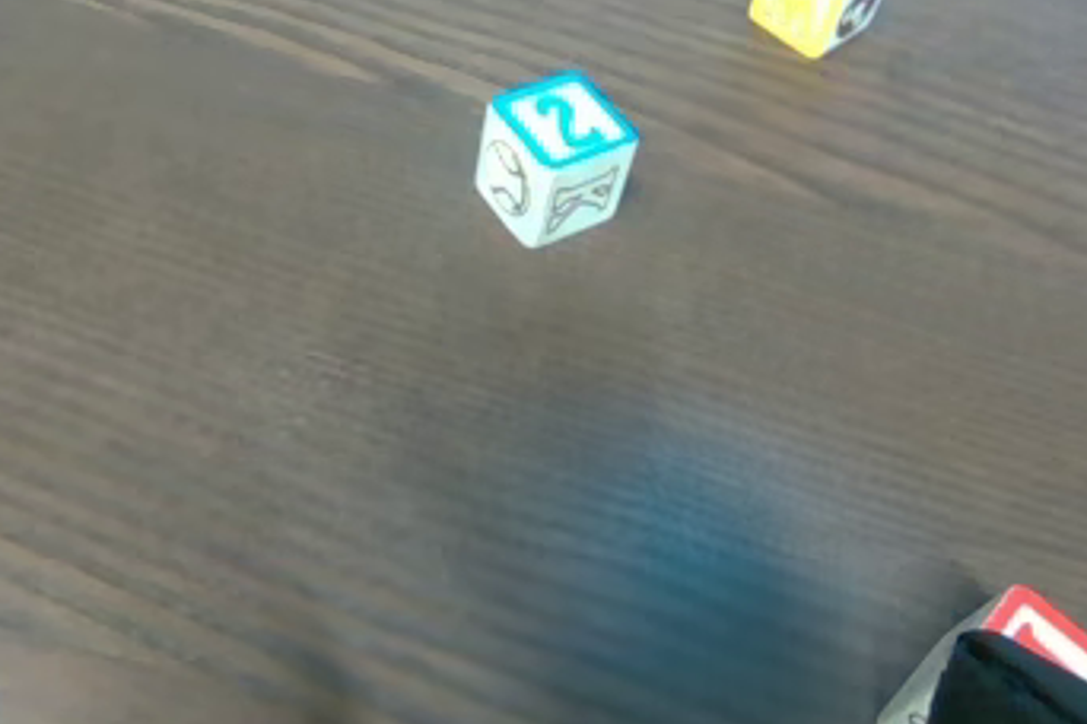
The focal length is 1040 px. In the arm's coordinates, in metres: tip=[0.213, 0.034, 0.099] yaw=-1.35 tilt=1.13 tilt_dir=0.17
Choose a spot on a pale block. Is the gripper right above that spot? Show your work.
Pale block: pixel (557, 144)
Where the gripper would land: below the picture
Offset right in the picture ≈ 0.036 m
Offset up in the picture ≈ 0.162 m
Picture right, in the arm's axes = (cos(yaw), sin(yaw)) = (cos(-1.35), sin(-1.35)) = (0.219, -0.976)
Picture up, in the arm's axes = (-sin(yaw), cos(yaw)) = (0.976, 0.219)
Move = offset right × picture right + offset up × picture up = 0.036 × (0.219, -0.976) + 0.162 × (0.976, 0.219) = (0.166, 0.000) m
Goal = tip + move = (0.213, 0.034) + (0.166, 0.000) = (0.379, 0.034) m
Length of the move = √(0.166² + 0.000²) = 0.166 m
Lined up (within 0.02 m)? 0.166 ≥ 0.02, so no
